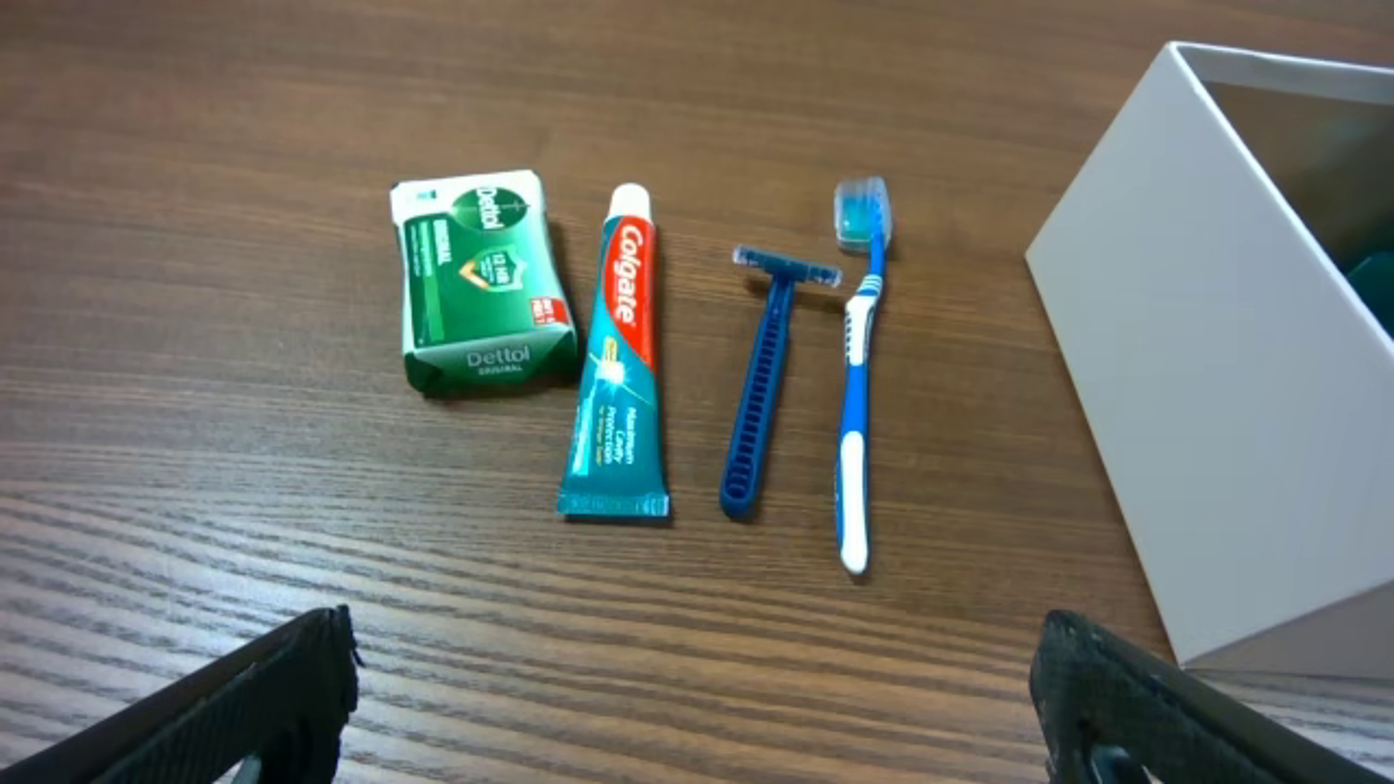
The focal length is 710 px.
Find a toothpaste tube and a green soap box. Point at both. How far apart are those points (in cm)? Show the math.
Toothpaste tube: pixel (613, 486), depth ≈ 22.4 cm
Green soap box: pixel (486, 314), depth ≈ 23.5 cm
Gap across the image ≈ 7.1 cm
Depth gap = 23.5 - 22.4 = 1.1 cm
Straight-line distance = √(gap across the image² + depth gap²) = √(7.1² + 1.1²) = 7.2 cm
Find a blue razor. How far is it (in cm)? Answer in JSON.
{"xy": [791, 271], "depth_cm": 28.4}
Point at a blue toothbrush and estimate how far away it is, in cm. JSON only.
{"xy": [859, 199], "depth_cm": 32.1}
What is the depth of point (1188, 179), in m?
0.224
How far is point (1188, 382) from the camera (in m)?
0.217
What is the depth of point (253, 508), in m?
0.213
